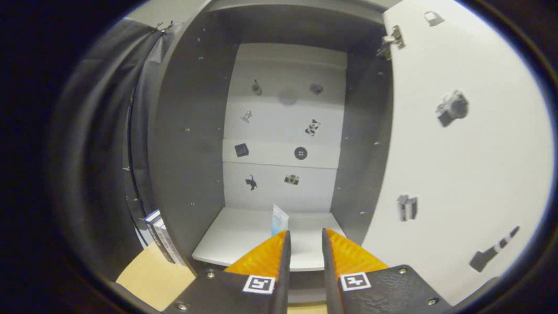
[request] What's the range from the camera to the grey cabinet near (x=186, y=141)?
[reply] 28.9 cm
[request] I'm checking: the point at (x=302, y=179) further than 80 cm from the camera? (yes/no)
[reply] No
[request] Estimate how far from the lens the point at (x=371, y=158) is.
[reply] 29.5 cm
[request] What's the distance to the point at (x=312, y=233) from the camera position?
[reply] 39.0 cm
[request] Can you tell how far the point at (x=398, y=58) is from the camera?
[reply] 18.2 cm
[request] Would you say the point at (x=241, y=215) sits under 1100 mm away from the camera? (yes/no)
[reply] Yes
